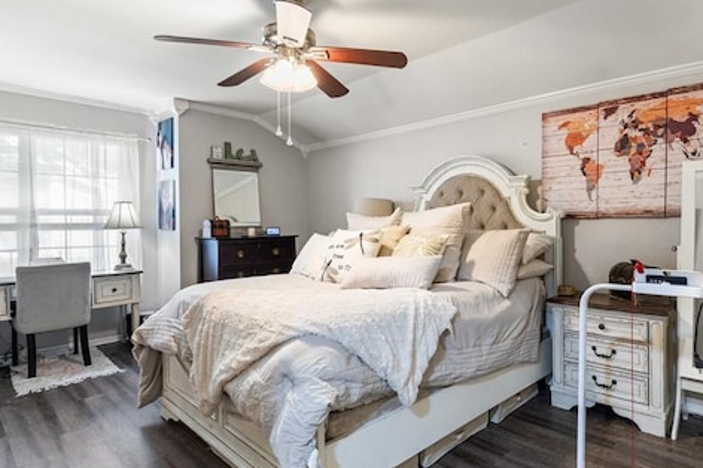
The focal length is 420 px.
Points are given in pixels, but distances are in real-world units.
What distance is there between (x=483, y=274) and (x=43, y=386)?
10.7 ft

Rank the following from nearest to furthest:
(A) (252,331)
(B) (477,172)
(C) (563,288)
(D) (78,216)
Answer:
(A) (252,331), (C) (563,288), (B) (477,172), (D) (78,216)

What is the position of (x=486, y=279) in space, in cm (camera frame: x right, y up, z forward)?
(85, -28, 260)

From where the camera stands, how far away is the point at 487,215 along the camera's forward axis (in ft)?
11.0

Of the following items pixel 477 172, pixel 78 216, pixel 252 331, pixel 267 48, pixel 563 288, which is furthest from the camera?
pixel 78 216

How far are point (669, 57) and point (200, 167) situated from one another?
4.04m

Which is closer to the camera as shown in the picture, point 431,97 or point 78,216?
point 431,97

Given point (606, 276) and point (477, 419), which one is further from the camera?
point (606, 276)

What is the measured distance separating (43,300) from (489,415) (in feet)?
11.2

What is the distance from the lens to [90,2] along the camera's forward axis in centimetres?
245

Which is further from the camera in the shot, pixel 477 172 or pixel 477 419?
pixel 477 172

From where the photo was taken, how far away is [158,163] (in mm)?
4668

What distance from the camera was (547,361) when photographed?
287 centimetres

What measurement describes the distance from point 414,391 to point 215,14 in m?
2.34

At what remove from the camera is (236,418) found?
206cm

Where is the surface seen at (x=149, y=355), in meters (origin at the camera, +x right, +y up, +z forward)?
(-1.23, -0.74, 2.73)

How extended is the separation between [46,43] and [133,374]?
2491 mm

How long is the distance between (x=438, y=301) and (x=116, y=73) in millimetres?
3217

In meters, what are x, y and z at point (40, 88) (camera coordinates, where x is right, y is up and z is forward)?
(-2.79, 1.32, 4.04)

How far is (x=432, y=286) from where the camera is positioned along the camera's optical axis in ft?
8.41

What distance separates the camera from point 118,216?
422 centimetres

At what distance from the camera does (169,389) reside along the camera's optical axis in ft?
8.85

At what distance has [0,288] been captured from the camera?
3570 millimetres
